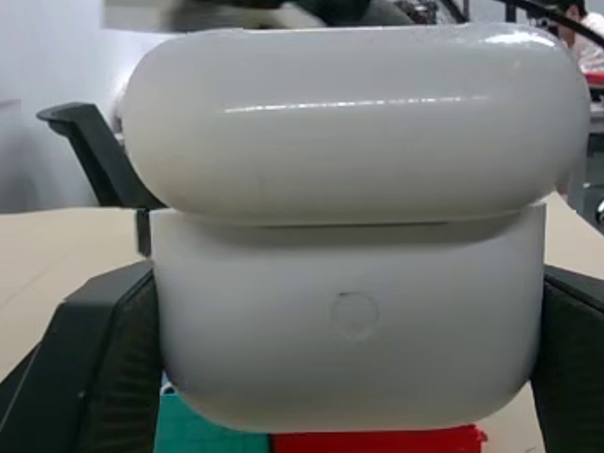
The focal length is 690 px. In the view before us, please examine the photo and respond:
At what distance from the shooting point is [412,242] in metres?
0.084

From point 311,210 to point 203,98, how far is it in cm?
1.8

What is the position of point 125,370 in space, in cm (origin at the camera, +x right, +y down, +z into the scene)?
(-2.0, 1.6, 7.6)

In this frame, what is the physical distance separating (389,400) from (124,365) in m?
0.033

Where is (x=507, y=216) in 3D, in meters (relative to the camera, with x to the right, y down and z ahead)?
(0.025, -0.001, 0.085)

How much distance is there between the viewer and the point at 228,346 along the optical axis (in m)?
0.085

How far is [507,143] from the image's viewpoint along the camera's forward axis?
0.254 ft

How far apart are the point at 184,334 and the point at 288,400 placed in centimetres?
1.6

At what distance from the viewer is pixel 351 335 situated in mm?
84

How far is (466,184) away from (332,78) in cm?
2.0

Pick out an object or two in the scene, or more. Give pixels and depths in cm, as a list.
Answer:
- case [349, 236]: 8.4 cm

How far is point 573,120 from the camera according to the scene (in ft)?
0.263

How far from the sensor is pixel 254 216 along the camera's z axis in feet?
0.269

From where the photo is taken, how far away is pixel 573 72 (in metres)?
0.082

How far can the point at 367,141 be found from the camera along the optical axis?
7.7 cm

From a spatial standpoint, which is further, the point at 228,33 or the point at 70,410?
the point at 228,33
